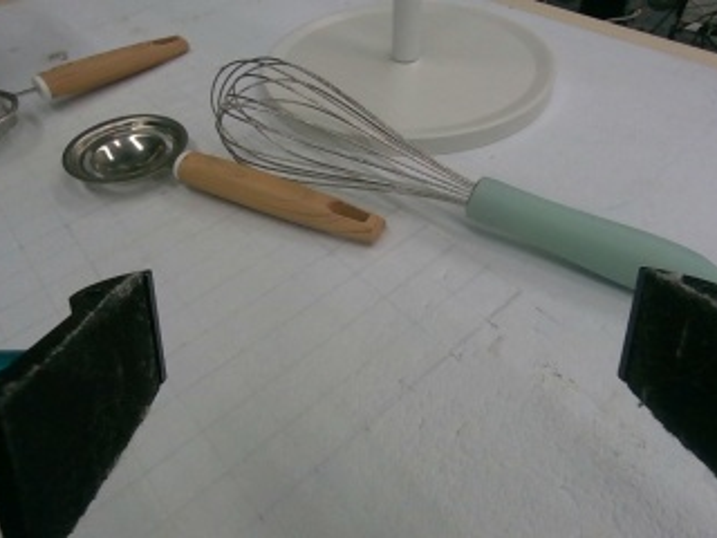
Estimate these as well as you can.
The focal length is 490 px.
How far from the camera would you say the point at x=644, y=249 is?
Options: 0.50 metres | 0.21 metres | 0.32 metres | 0.77 metres
0.21 metres
Report the depth value at the point at x=88, y=377.
Options: 0.07 metres | 0.38 metres | 0.21 metres | 0.12 metres
0.07 metres
For this photo, is the point at x=236, y=133 or the point at x=48, y=28 closer to the camera?
Options: the point at x=48, y=28 | the point at x=236, y=133
the point at x=236, y=133
